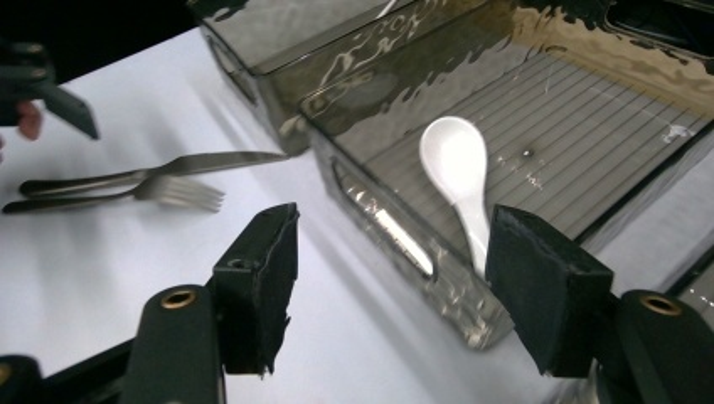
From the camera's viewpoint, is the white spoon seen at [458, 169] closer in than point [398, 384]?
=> no
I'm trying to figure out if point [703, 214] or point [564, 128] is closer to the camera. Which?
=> point [703, 214]
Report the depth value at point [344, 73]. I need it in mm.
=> 263 millimetres
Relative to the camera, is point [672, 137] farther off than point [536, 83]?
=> no
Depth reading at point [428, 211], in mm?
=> 241 millimetres
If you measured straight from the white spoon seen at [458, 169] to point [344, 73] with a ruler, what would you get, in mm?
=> 106 millimetres
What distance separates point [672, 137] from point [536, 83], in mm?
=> 102 millimetres
